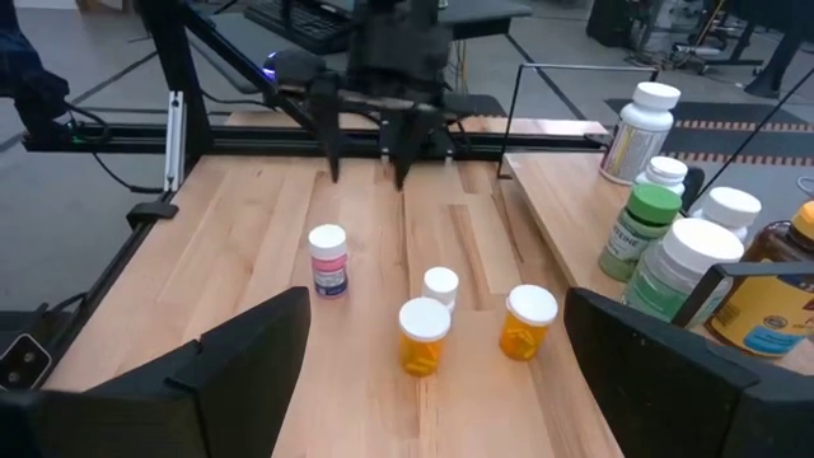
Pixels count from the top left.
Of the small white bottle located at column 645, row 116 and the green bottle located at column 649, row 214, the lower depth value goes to the green bottle.
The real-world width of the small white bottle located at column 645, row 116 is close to 2.7 inches.
